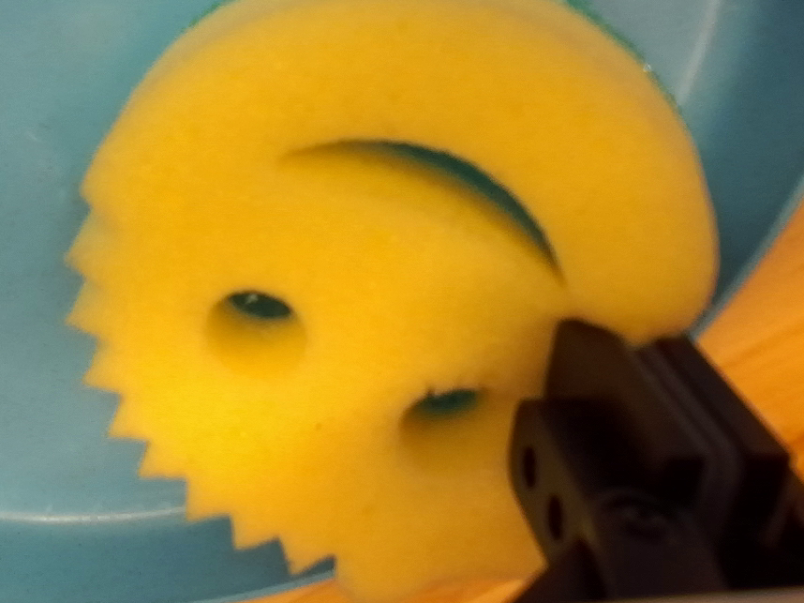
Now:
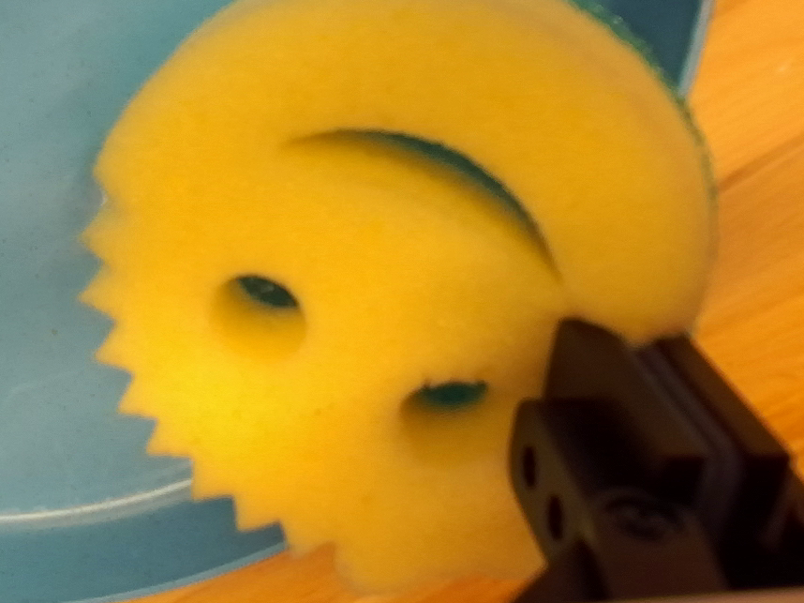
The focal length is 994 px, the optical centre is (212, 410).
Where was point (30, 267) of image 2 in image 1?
hidden
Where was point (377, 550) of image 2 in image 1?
moved
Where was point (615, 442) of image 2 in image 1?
on the gripper
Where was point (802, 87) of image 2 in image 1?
out of view
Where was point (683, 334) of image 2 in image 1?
on the gripper
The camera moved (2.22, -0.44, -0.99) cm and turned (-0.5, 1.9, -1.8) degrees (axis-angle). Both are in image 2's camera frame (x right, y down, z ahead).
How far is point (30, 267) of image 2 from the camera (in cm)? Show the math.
Match in image 1: hidden, so can't triangulate
Depth ~ 20.4 cm
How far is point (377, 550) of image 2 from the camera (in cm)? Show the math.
Match in image 1: it moved, so can't triangulate
Depth ~ 17.5 cm
